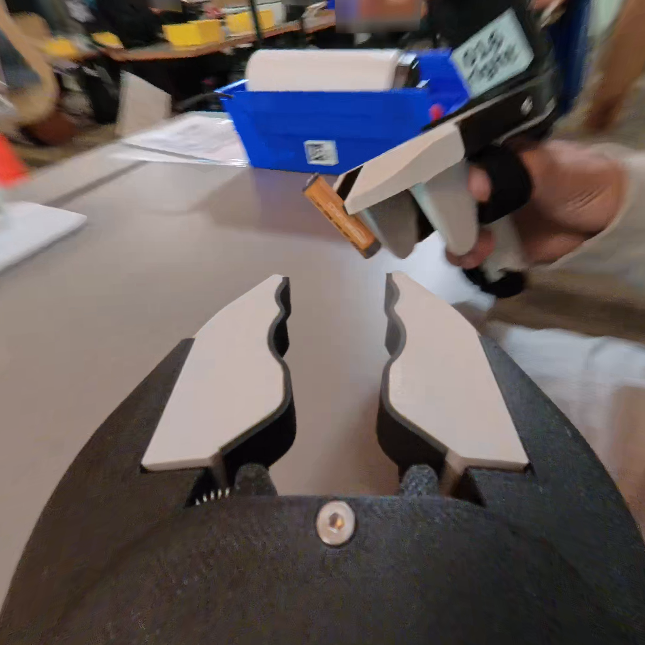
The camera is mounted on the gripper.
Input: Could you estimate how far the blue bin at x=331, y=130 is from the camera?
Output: 38.1 centimeters, roughly.
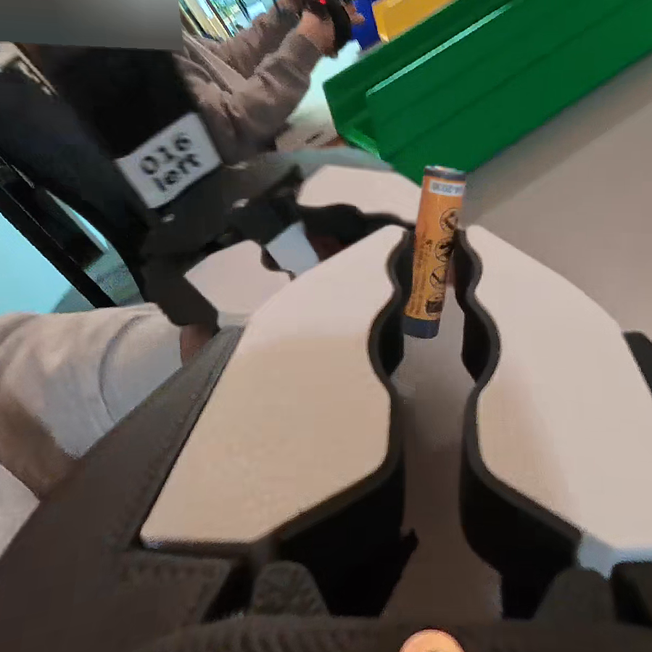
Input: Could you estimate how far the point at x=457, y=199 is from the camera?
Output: 13.3 centimeters, roughly.
